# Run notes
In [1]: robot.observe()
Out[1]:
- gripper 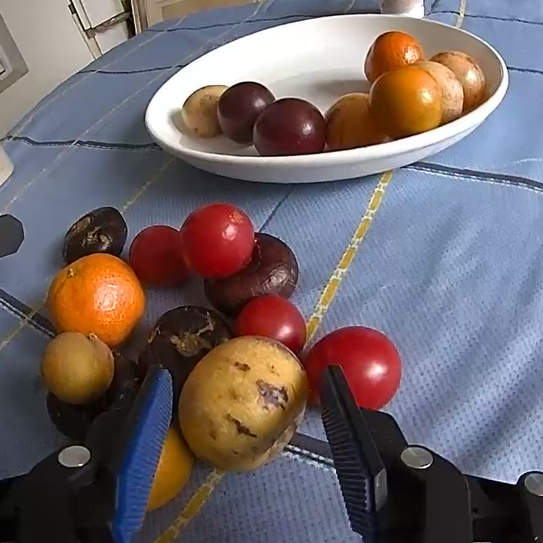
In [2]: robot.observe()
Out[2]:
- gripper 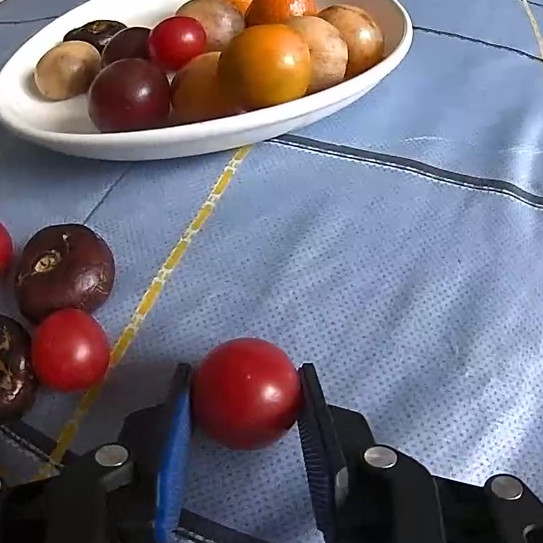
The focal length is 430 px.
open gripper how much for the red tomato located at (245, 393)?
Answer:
about 0.028 m
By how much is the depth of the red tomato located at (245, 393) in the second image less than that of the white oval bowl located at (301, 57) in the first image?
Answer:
0.253 m
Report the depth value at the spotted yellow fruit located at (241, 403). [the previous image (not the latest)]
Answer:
about 0.115 m
